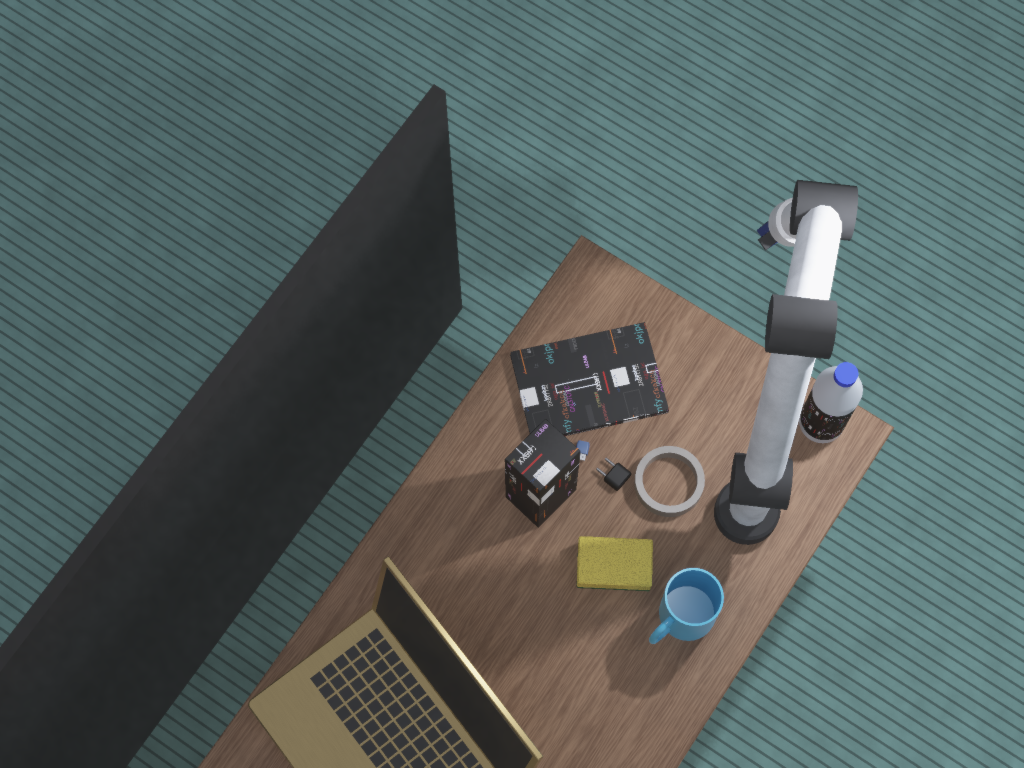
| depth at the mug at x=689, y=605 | 2.48 meters |
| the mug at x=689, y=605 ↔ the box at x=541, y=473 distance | 0.30 meters |
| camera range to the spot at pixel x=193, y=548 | 2.71 meters |
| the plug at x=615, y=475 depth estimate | 2.53 meters |
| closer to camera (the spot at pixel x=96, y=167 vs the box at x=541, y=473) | The box at x=541, y=473 |
